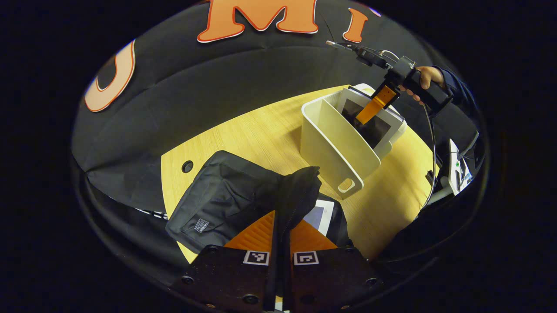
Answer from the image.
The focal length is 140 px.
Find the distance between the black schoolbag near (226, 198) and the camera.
31.6 cm

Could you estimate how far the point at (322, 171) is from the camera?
39.2 cm

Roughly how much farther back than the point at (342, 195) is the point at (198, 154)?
13.0 cm

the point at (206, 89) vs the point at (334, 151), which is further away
the point at (206, 89)

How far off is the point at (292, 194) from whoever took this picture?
13.9 cm

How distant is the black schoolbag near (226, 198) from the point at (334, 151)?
28.1 cm

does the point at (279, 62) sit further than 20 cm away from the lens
yes

